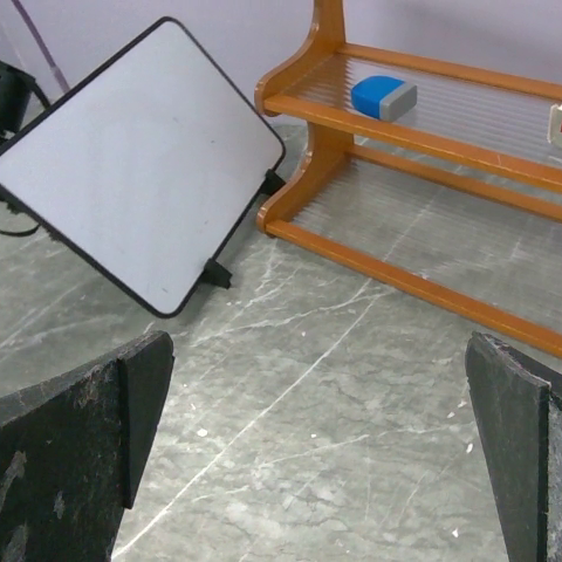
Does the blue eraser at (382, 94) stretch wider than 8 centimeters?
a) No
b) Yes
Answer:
a
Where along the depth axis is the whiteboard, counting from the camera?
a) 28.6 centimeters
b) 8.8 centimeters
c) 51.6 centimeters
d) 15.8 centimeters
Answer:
c
